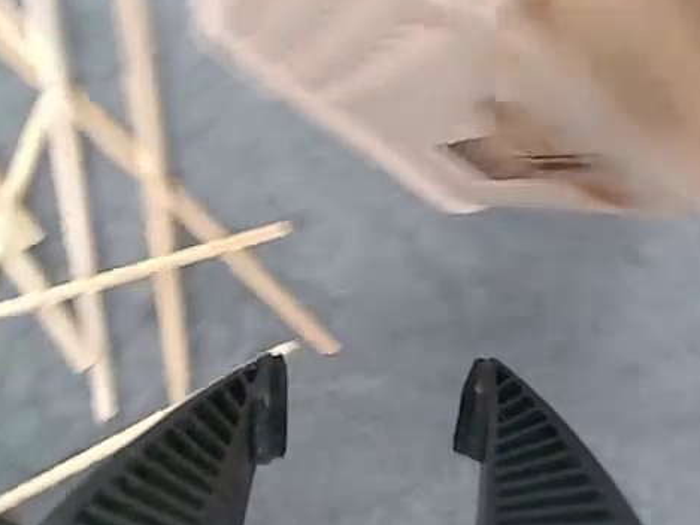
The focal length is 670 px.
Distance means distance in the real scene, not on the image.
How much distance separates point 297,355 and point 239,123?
97 mm

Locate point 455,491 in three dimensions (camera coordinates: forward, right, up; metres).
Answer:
(0.298, 0.047, -0.102)

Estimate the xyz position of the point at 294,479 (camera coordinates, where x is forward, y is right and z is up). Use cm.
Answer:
(28.0, -2.3, -9.1)

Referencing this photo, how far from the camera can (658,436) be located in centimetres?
32.1

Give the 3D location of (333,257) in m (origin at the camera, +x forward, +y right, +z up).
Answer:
(0.278, -0.007, 0.002)

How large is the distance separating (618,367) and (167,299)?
0.672 feet

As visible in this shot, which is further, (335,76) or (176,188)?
(176,188)

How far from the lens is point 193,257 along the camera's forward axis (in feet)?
0.864

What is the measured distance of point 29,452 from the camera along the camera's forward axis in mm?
254

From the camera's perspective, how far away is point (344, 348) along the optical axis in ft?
0.923

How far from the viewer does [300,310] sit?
0.275 metres

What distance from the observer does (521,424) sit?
110 mm

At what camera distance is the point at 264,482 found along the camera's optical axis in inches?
10.90

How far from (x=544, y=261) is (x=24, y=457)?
0.745ft

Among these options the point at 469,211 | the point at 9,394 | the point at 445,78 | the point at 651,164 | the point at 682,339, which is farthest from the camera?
the point at 682,339

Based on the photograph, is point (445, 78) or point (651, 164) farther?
point (445, 78)

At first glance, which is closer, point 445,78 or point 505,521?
point 505,521

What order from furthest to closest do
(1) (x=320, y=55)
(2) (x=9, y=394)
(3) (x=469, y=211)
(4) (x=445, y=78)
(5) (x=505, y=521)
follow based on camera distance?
(3) (x=469, y=211), (2) (x=9, y=394), (1) (x=320, y=55), (4) (x=445, y=78), (5) (x=505, y=521)

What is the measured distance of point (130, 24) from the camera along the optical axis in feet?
0.830

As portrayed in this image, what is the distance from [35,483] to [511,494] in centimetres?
22.1

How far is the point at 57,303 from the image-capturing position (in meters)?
0.253

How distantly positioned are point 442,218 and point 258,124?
0.086m

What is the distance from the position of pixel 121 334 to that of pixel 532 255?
17.6 cm
